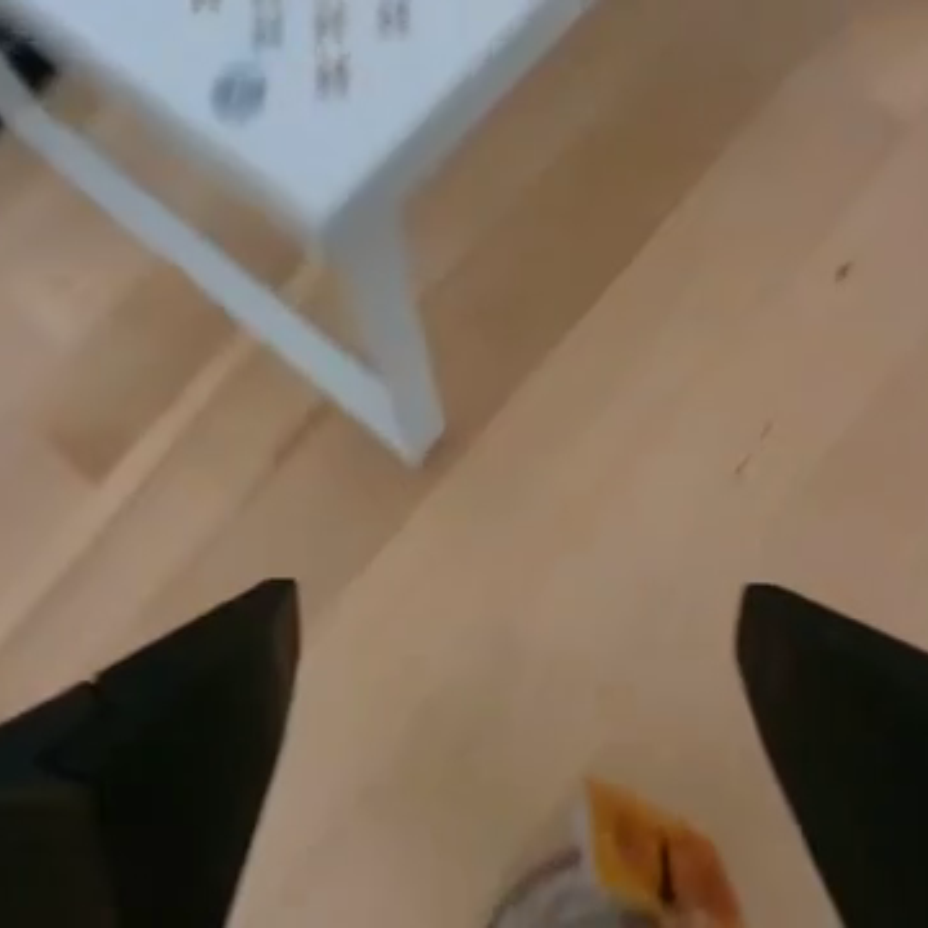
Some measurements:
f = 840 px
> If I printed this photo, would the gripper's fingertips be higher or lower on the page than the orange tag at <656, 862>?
higher
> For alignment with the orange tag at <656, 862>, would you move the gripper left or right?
right
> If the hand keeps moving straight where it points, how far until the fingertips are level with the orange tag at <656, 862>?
5.5 cm
